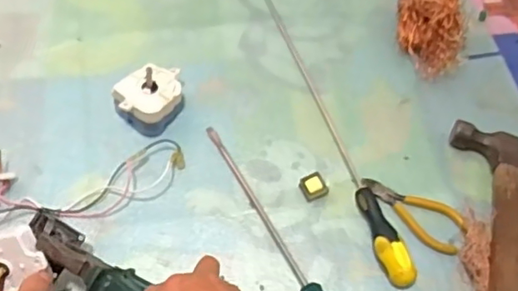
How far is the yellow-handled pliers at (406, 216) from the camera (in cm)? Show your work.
Edge pixels: (361, 183), (466, 227)
Actual size across the view ≈ 11.0 cm
Apparent size = √((466 - 361)² + (227 - 183)²) = 114 px
Focal length ≈ 570 px
Depth = focal length × actual size / apparent size = 570 × 11.0 / 114 = 55.0 cm
